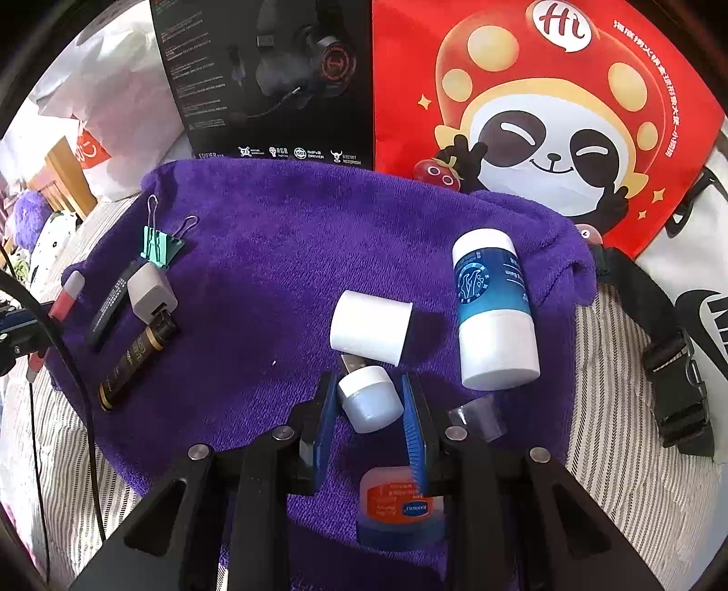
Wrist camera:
Depth reading at the spot at (253, 98), in cm? Roughly is fine. Just the number.
16
please estimate depth for the spot at (585, 408)
(Unit: cm) Roughly is fine. Just the number.
12
How far apart, point to point, are the spot at (428, 508) and the spot at (256, 304), in cm? Roughly is fine. Just the number.
13
Is the spot at (428, 508) more than 5 centimeters from where the picture was taken?
Yes.
